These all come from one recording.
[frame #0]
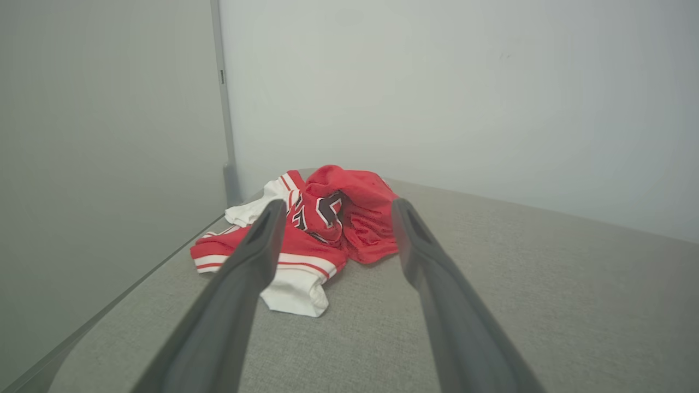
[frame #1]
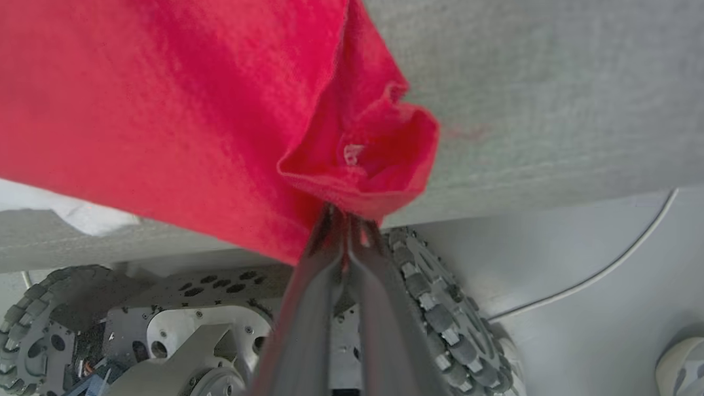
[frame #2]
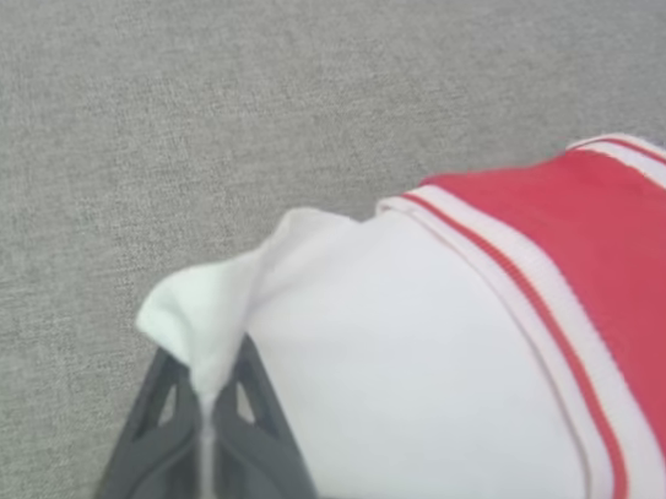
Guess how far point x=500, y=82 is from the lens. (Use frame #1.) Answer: 4.2 in
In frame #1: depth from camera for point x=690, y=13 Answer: 3.6 in
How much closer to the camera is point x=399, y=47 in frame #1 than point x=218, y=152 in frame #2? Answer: 4.3 in
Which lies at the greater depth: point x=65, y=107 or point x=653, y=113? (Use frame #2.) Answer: point x=653, y=113
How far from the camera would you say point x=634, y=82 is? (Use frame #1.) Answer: 4.0 in
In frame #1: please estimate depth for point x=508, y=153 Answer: 4.6 in
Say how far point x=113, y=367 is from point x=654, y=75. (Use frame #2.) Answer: 9.9 in
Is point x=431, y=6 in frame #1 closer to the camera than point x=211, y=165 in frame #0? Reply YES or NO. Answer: YES
